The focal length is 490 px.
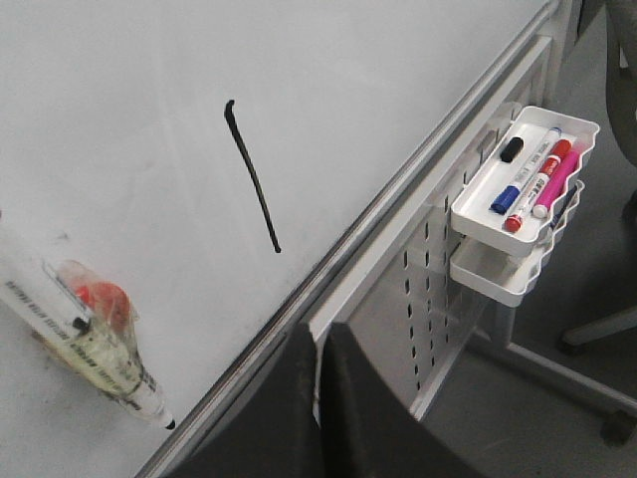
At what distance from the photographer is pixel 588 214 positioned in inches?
51.20

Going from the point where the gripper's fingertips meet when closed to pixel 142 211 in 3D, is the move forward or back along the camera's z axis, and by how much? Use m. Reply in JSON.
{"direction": "forward", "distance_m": 0.074}

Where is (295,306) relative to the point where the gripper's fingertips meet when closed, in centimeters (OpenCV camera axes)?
(-1.4, 2.0, 18.5)

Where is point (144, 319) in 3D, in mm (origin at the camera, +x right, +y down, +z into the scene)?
(-74, 43, 210)

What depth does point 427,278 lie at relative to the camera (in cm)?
52.4

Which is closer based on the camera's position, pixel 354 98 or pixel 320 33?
pixel 320 33

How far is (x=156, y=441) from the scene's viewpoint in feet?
0.801

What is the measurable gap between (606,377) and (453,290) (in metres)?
0.628

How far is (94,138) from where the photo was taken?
166mm

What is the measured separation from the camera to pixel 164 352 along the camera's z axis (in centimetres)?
22.6

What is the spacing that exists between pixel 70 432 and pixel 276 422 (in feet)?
0.545

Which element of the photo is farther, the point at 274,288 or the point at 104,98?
the point at 274,288

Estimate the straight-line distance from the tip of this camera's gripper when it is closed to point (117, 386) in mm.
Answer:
97

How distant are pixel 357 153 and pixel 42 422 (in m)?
0.208

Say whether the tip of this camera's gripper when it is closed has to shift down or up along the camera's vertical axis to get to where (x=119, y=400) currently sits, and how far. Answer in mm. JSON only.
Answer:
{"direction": "down", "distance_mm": 34}

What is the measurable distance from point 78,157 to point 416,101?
0.237 metres

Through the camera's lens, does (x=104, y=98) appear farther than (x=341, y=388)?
Yes

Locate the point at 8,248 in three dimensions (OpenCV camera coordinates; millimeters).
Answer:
(-90, 8, 143)

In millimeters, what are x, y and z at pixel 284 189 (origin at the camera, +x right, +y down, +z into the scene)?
(-18, -15, 255)

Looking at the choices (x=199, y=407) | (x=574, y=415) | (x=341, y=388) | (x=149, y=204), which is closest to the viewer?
(x=341, y=388)

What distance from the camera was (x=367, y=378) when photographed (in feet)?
0.282

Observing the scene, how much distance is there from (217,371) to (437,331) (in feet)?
1.351

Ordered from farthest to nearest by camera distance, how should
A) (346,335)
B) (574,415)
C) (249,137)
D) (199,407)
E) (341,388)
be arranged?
(574,415) > (199,407) > (249,137) > (346,335) > (341,388)

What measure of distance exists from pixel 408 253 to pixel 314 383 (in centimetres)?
37.6

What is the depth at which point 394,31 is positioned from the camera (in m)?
0.287

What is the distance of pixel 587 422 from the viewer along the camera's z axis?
38.81 inches

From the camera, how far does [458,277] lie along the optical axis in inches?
22.35
